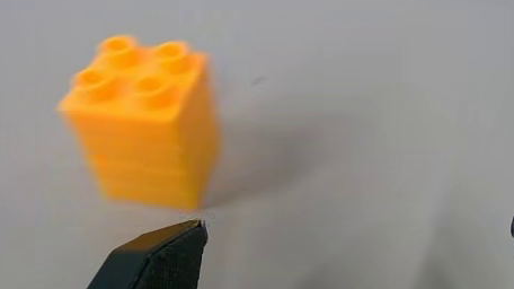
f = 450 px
the orange cube est. width: 1.8 inches
distance camera to the orange cube: 4.6 inches
